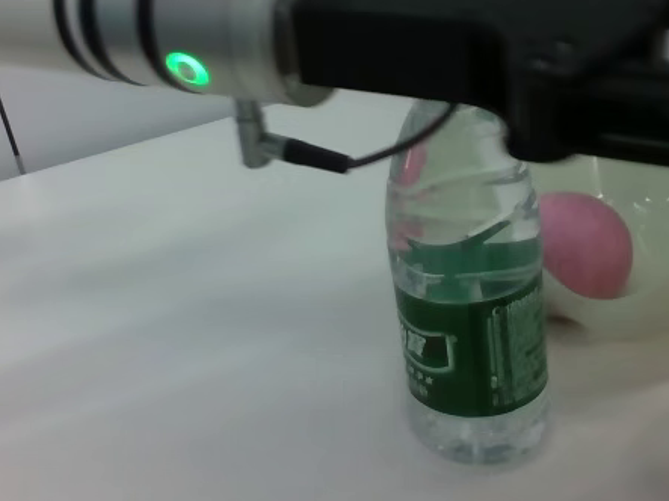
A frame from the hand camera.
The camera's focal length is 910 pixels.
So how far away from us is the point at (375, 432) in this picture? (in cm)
It's 41.6 centimeters away.
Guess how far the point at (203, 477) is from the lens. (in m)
Its depth is about 0.405 meters.
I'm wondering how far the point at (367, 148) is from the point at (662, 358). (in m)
About 0.338 meters apart.
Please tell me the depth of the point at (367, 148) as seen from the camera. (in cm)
Its depth is about 72.2 centimeters.
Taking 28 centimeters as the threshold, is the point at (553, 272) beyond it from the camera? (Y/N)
Y
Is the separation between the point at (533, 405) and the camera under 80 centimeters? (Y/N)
Y
